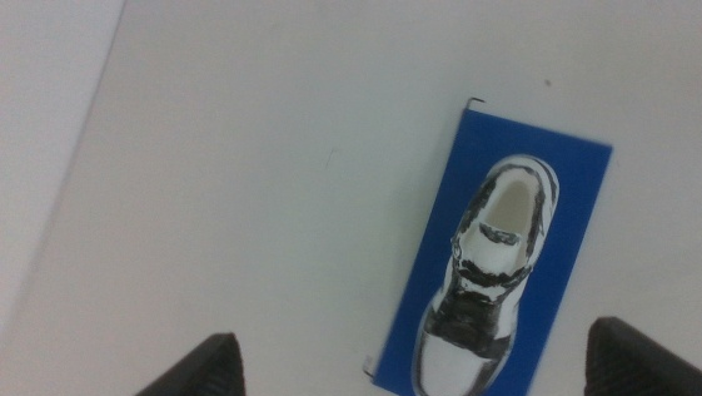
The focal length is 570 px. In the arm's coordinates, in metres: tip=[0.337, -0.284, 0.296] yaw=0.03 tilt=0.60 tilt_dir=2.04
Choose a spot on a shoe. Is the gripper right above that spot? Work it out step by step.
Shoe: at (487, 288)
Where the gripper would land: (528, 327)
Error right in the image ≈ -0.016 m
Error up in the image ≈ 0.023 m
Image right, in the arm's axes = (cos(yaw), sin(yaw)) = (cos(0.03), sin(0.03)) = (1.000, 0.030)
Image up, in the arm's axes = (-sin(yaw), cos(yaw)) = (-0.030, 1.000)
Move = error right × image right + error up × image up = -0.016 × (1.000, 0.030) + 0.023 × (-0.030, 1.000) = (-0.017, 0.023) m
Target = tip + move = (0.337, -0.284) + (-0.017, 0.023) = (0.320, -0.261) m
Distance to move = √((-0.017)² + 0.023²) = 0.029 m
Lined up (within 0.02 m)? 0.029 ≥ 0.02, so no
